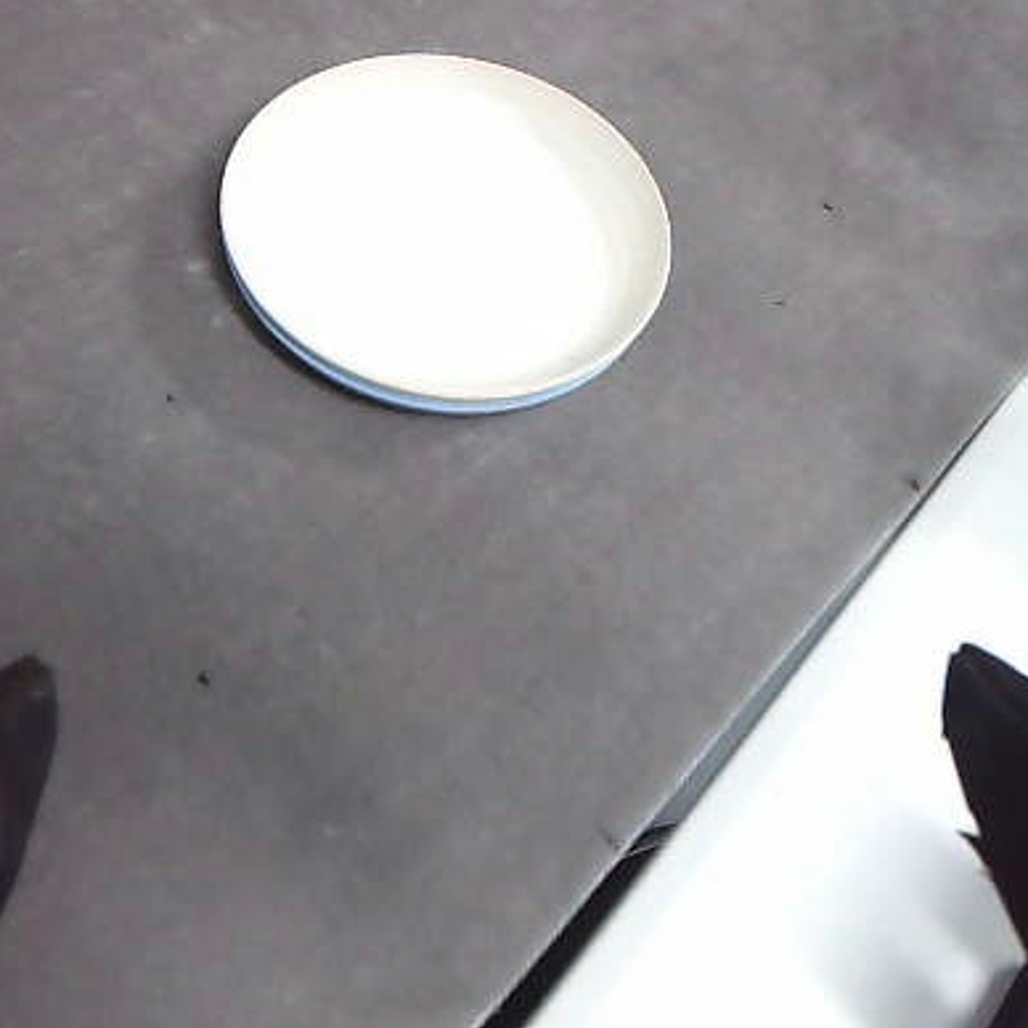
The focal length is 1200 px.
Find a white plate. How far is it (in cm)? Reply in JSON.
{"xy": [446, 234], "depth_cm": 56.3}
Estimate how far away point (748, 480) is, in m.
0.534
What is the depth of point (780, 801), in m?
0.462
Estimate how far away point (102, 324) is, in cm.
51.2
